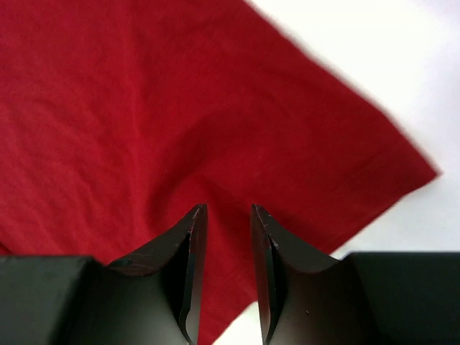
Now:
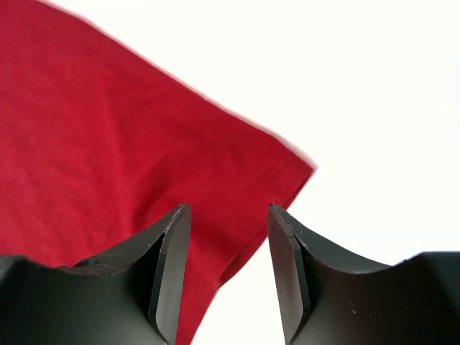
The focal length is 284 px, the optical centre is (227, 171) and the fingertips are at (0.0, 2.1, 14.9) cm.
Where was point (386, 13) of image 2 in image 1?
out of view
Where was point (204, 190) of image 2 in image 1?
[255, 173]
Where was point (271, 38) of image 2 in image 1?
out of view
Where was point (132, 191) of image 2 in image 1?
[153, 162]
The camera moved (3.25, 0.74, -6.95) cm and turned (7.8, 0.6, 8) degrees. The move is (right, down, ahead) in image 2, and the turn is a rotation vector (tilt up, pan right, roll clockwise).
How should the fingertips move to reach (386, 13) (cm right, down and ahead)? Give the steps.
In image 1: out of view, so can't triangulate
Estimated depth ≈ 20.3 cm
Right of the camera ≈ 11.5 cm
Down from the camera ≈ -11.5 cm
Offset = (right, down, depth) − fingertips = (11.5, -11.5, 20.3) − (0.0, 2.1, 14.9) = (11.5, -13.6, 5.4) cm
Would closing now pinch that exact spot? no
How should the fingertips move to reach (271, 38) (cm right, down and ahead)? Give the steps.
In image 1: out of view, so can't triangulate
Estimated depth ≈ 22.1 cm
Right of the camera = (x − centre x) × depth / focal length = (271 − 227) × 22.1 / 284 = 3.4 cm
Down from the camera = (y − centre y) × depth / focal length = (38 − 171) × 22.1 / 284 = -10.3 cm
Offset = (right, down, depth) − fingertips = (3.4, -10.3, 22.1) − (0.0, 2.1, 14.9) = (3.4, -12.4, 7.2) cm
Would closing now pinch that exact spot? no
